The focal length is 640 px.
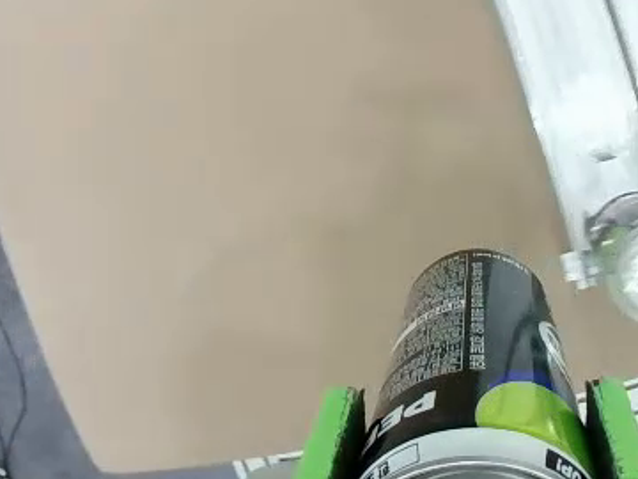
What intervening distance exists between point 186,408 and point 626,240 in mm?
407

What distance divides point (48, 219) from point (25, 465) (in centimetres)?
175.5

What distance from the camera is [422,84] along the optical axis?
0.43 m

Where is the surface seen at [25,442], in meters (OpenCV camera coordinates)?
(-0.975, 0.667, 1.904)

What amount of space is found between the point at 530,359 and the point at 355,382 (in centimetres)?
37.1

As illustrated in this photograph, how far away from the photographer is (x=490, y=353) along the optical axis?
138 millimetres

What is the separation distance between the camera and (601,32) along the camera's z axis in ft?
1.25

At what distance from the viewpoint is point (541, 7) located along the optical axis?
15.35 inches

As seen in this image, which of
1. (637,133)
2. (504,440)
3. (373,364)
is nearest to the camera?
(504,440)

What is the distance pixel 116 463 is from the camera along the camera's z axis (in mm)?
597

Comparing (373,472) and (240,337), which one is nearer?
(373,472)

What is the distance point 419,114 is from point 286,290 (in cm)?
16.8

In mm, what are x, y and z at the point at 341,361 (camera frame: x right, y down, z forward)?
(17, 95, 496)

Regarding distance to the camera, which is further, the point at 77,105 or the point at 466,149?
the point at 77,105

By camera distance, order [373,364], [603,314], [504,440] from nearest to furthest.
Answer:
1. [504,440]
2. [603,314]
3. [373,364]

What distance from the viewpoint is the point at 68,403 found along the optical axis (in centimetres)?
59.8

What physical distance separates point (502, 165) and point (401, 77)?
0.308 feet

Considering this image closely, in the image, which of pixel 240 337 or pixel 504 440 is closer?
pixel 504 440

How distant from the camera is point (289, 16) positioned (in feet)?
1.48

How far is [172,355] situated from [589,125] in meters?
0.38

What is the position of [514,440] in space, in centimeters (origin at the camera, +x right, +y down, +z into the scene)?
(3.4, 3.6, 10.6)

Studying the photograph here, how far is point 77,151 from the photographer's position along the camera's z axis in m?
0.53

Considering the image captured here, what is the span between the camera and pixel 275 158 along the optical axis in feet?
1.56
